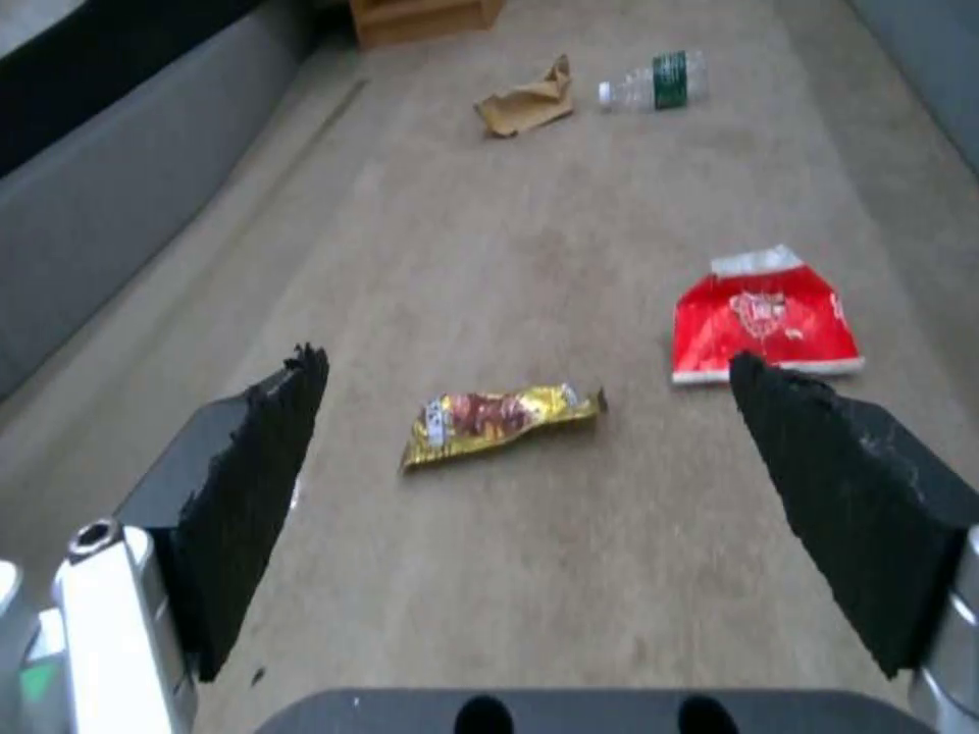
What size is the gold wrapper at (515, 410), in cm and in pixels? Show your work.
Physical size ≈ 19.7 cm
Edge pixels: (410, 436), (602, 389)
Size in the image = sqrt((602 - 410)^2 + (436 - 389)^2) = 198 px
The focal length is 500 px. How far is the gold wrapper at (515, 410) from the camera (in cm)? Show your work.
Depth = focal length * physical size / size in the image = 500 * 19.7 / 198 = 49.7 cm
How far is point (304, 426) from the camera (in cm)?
10.9
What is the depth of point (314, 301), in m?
0.706
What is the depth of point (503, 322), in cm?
59.7
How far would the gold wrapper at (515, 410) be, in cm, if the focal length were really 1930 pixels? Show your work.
Depth = focal length * physical size / size in the image = 1930 * 19.7 / 198 = 192.0 cm
